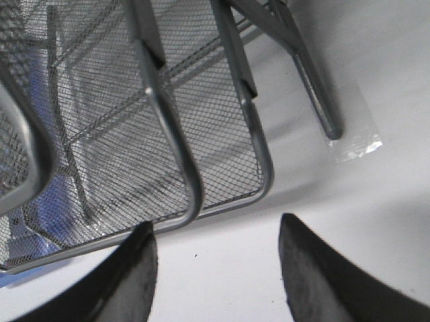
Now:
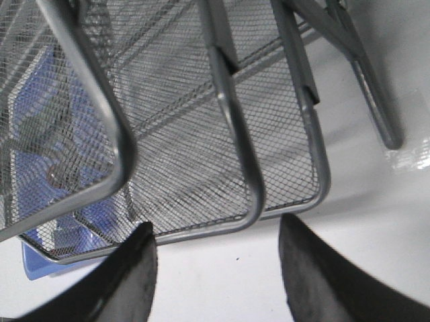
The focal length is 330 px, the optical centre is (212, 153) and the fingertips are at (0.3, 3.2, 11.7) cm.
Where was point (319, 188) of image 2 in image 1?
[263, 180]
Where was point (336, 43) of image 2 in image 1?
[277, 38]
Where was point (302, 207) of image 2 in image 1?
[248, 200]
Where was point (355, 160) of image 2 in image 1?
[300, 151]
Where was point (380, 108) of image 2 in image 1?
[321, 100]
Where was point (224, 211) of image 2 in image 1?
[168, 209]
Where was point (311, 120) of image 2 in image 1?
[250, 113]
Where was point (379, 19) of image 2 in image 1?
[318, 13]
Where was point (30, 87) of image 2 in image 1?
out of view
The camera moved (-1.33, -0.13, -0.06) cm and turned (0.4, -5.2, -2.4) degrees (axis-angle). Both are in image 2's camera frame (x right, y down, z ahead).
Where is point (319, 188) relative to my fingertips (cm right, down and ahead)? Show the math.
In image 1: (263, 180)
Lens distortion: small
Without the rotation = (263, 180) rotated by (-0.4, 5.2, 2.4) degrees = (293, 186)
Shift in x = 293 − 319 = -26 px
Pixels from centre = 293 − 212 = 81 px
Depth = (focal length × move right − pixels from centre × move ahead) / shift = (330 × (-1.33) − 81 × (-0.06)) / (-26) = (-438.9 − (-4.86)) / (-26) = -434.04 / (-26) = 16.7 cm
Right of the camera = (x − centre x) × depth / focal length = (319 − 212) × 16.7 / 330 = 5.4 cm
Down from the camera = (y − centre y) × depth / focal length = (188 − 153) × 16.7 / 330 = 1.8 cm
Offset = (right, down, depth) − fingertips = (5.4, 1.8, 16.7) − (0.3, 3.2, 11.7) = (5.1, -1.4, 5.0) cm
Between the fingers? no
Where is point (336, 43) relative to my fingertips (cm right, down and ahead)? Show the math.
In image 1: (277, 38)
Lens distortion: small
Without the rotation = (277, 38) rotated by (-0.4, 5.2, 2.4) degrees = (313, 41)
Shift in x = 313 − 336 = -23 px
Pixels from centre = 313 − 212 = 101 px
Depth = (focal length × move right − pixels from centre × move ahead) / shift = (330 × (-1.33) − 101 × (-0.06)) / (-23) = (-438.9 − (-6.06)) / (-23) = -432.84 / (-23) = 18.8 cm
Right of the camera = (x − centre x) × depth / focal length = (336 − 212) × 18.8 / 330 = 7.1 cm
Down from the camera = (y − centre y) × depth / focal length = (43 − 153) × 18.8 / 330 = -6.3 cm
Offset = (right, down, depth) − fingertips = (7.1, -6.3, 18.8) − (0.3, 3.2, 11.7) = (6.8, -9.5, 7.1) cm
Between the fingers? no
